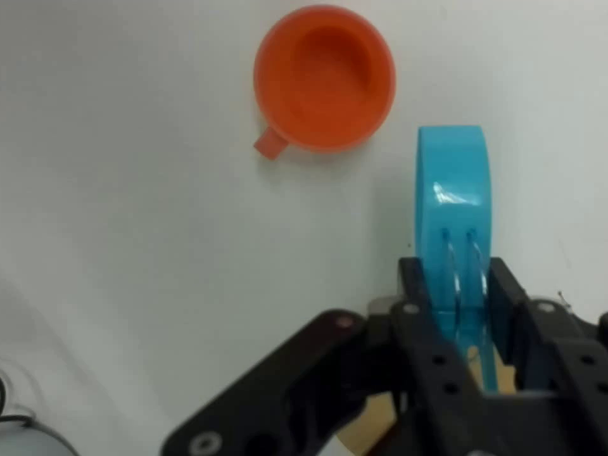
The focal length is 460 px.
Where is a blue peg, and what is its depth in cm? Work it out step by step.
Position in the image: (453, 167)
Endpoints: (421, 260), (488, 258)
Apparent size = sqrt((488 - 421)^2 + (260 - 258)^2) = 67 px
Physical size ≈ 2.3 cm
Distance from the camera = focal length * physical size / apparent size = 460 * 2.3 / 67 = 15.8 cm
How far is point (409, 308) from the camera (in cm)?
12.7
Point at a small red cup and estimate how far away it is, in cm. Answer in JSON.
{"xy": [329, 78], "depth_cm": 21.9}
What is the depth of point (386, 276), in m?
0.280
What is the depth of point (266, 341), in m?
0.302
